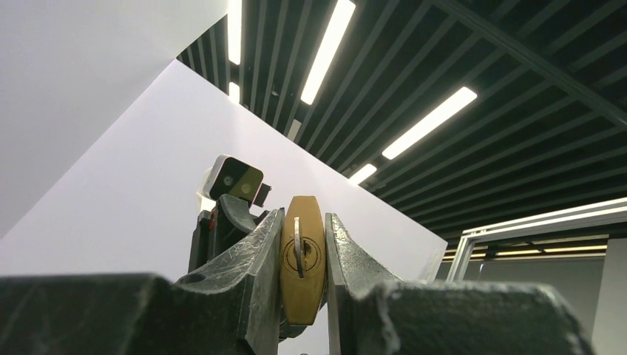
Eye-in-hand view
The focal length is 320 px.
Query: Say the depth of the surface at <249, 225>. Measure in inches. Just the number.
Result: 8.8
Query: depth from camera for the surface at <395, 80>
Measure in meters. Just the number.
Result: 2.401
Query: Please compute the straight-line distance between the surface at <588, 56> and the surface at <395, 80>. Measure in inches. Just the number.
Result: 44.2
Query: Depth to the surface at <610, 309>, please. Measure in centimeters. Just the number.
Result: 225.3
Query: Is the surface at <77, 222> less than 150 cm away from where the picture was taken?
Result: yep
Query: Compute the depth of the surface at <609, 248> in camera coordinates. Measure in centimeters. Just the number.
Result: 252.1
